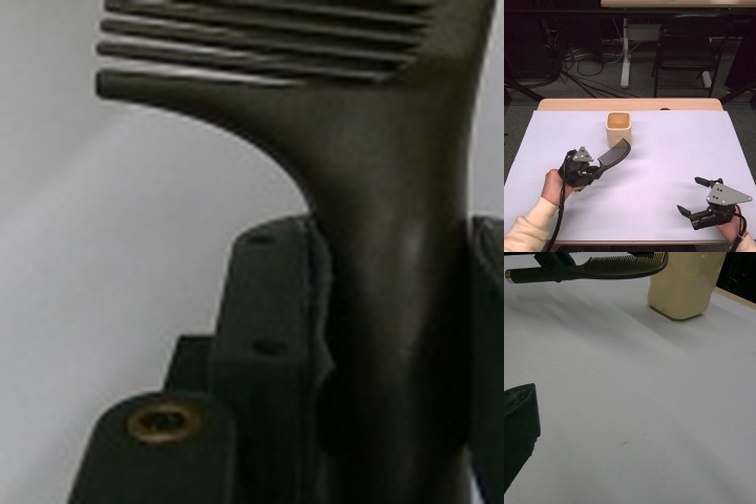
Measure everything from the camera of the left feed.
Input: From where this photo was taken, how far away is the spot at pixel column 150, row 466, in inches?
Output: 2.6 in
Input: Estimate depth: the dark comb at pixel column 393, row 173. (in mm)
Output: 94 mm
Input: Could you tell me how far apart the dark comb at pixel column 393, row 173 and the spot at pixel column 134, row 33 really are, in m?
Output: 0.031 m
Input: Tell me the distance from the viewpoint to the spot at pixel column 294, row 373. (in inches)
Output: 2.9 in
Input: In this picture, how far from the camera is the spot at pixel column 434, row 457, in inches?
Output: 3.6 in
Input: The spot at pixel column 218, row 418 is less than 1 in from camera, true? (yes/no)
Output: no
